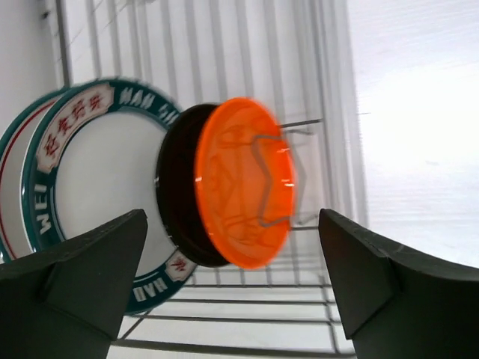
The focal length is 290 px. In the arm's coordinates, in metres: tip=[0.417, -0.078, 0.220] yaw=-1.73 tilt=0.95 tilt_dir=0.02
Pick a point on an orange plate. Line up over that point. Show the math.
Orange plate: pixel (233, 186)
Going straight down, the gripper lands at: (267, 205)
Gap right in the image ≈ -0.023 m
Gap up in the image ≈ 0.018 m
Image right, in the arm's axes = (cos(yaw), sin(yaw)) = (cos(-1.73), sin(-1.73)) = (-0.159, -0.987)
Image up, in the arm's axes = (-sin(yaw), cos(yaw)) = (0.987, -0.159)
Move = gap right * image right + gap up * image up = -0.023 * (-0.159, -0.987) + 0.018 * (0.987, -0.159) = (0.021, 0.020) m
Goal = tip + move = (0.417, -0.078) + (0.021, 0.020) = (0.438, -0.058) m
Length of the move = sqrt(0.021^2 + 0.020^2) = 0.029 m
Already lined up (within 0.02 m)? 0.029 >= 0.02, so no
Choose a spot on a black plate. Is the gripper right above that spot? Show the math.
Black plate: pixel (175, 164)
Going straight down, the gripper lands at: (267, 205)
Gap right in the image ≈ -0.062 m
Gap up in the image ≈ 0.034 m
Image right, in the arm's axes = (cos(yaw), sin(yaw)) = (cos(-1.73), sin(-1.73)) = (-0.159, -0.987)
Image up, in the arm's axes = (-sin(yaw), cos(yaw)) = (0.987, -0.159)
Move = gap right * image right + gap up * image up = -0.062 * (-0.159, -0.987) + 0.034 * (0.987, -0.159) = (0.043, 0.056) m
Goal = tip + move = (0.417, -0.078) + (0.043, 0.056) = (0.460, -0.022) m
Length of the move = sqrt(0.043^2 + 0.056^2) = 0.071 m
Lined up (within 0.02 m)? 0.071 >= 0.02, so no
